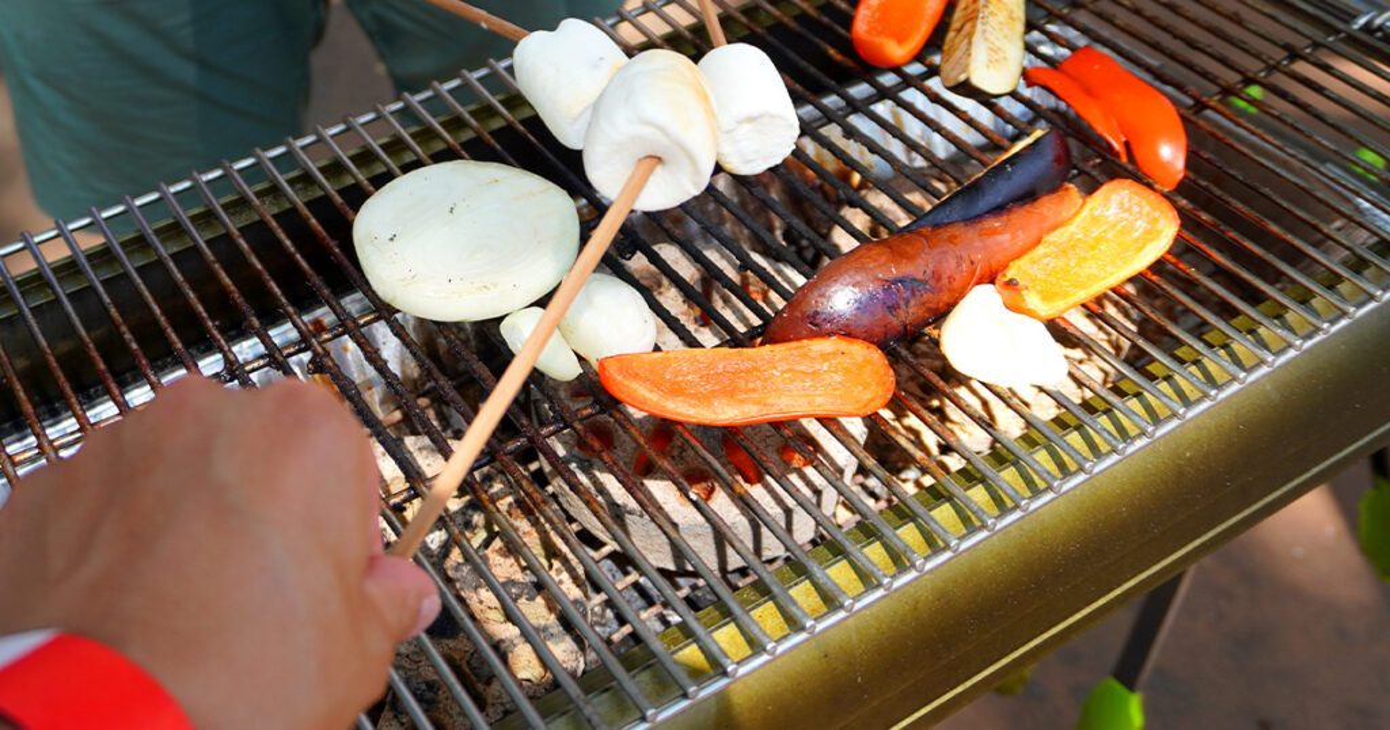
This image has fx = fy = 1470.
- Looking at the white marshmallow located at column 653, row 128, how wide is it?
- 1.5 inches
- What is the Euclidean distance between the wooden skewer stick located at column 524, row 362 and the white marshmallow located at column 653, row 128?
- 3.5 inches
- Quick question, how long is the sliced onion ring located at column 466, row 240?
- 2.8 inches
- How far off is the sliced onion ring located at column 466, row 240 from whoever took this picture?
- 18.2 inches
